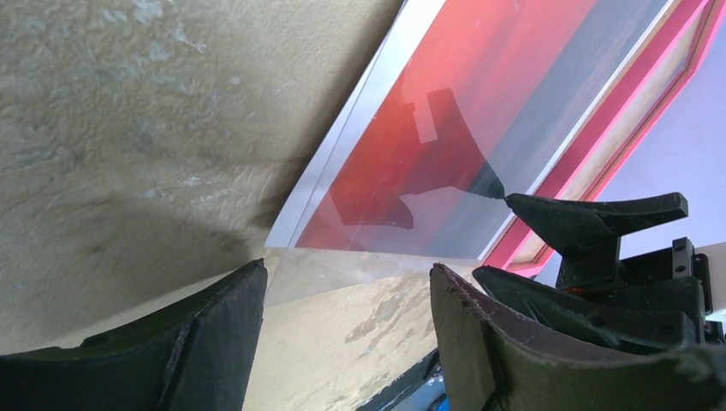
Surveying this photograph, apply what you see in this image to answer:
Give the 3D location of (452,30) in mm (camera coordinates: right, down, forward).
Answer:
(34, -72, 147)

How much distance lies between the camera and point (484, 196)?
11.23 inches

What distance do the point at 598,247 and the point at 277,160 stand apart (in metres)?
0.28

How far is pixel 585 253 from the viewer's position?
308mm

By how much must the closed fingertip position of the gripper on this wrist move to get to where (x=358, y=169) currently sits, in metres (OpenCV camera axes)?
(0.003, -0.041, 0.008)

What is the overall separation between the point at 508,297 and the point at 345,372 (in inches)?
6.19

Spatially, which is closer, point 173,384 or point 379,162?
point 173,384

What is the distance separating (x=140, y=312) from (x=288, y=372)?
13.4 centimetres

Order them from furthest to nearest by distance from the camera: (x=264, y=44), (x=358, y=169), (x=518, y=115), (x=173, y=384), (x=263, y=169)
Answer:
(x=518, y=115) → (x=358, y=169) → (x=263, y=169) → (x=264, y=44) → (x=173, y=384)

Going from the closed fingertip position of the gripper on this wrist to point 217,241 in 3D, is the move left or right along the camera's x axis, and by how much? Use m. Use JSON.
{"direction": "left", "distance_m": 0.047}

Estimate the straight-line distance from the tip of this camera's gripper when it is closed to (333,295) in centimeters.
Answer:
7.7

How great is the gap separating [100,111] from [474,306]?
10.3 cm

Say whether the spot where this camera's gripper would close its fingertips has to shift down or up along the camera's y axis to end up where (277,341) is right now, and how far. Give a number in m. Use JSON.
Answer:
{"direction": "down", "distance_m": 0.050}

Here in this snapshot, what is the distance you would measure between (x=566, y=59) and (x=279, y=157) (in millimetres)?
214

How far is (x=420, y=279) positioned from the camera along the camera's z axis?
1.024ft

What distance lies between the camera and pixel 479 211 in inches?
11.78

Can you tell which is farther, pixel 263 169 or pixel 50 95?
pixel 263 169

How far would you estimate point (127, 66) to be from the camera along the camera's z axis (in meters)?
0.08

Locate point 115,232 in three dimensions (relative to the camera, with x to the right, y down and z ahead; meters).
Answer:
(-0.072, 0.007, 0.104)

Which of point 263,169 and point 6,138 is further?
point 263,169

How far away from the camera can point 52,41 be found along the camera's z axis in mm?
72

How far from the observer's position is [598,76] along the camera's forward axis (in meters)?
0.31

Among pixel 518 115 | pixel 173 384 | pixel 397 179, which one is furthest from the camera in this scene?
pixel 518 115

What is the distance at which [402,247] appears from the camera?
240 millimetres

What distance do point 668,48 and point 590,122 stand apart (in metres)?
0.10

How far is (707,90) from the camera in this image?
592 millimetres

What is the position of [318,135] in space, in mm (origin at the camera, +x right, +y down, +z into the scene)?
(-18, -27, 136)
